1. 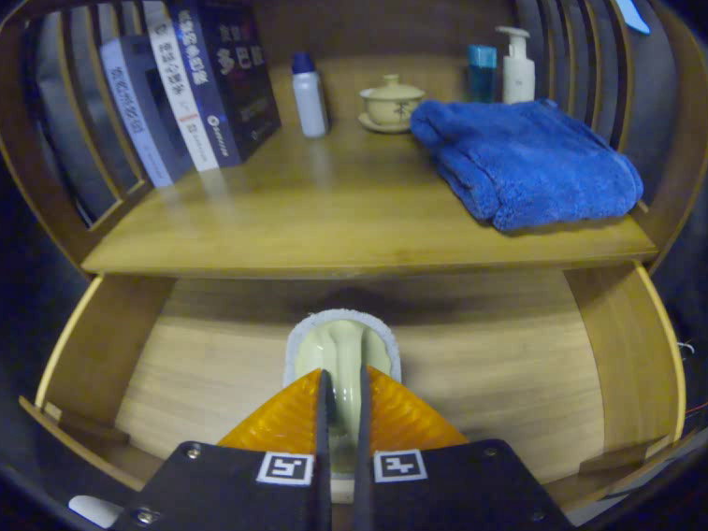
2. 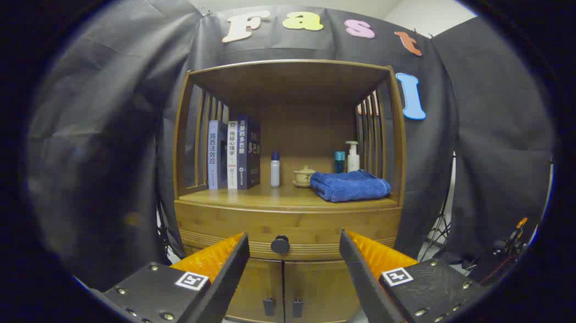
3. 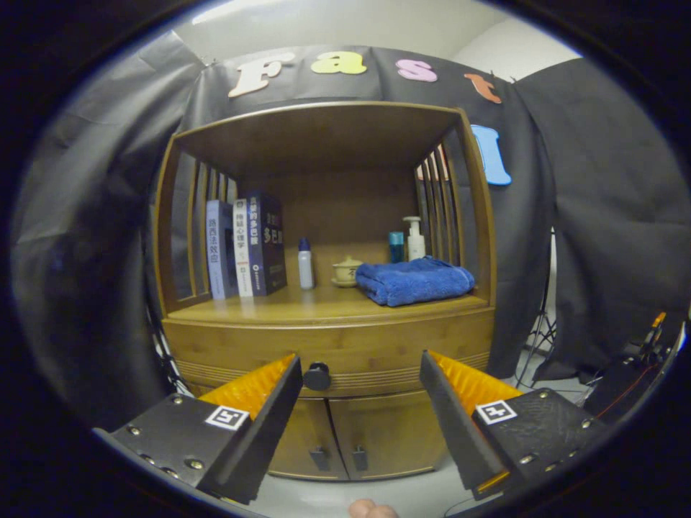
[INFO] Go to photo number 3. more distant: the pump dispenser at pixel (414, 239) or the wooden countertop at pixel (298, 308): The pump dispenser
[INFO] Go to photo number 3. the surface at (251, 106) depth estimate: 63 centimeters
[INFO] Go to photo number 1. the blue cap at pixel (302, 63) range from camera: 29 centimeters
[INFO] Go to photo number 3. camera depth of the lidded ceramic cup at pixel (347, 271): 54 centimeters
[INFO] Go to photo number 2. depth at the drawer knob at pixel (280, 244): 31 centimeters
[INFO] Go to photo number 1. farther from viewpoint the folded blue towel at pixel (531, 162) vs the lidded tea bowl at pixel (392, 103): The lidded tea bowl
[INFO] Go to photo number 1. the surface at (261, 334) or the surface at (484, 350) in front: The surface at (484, 350)
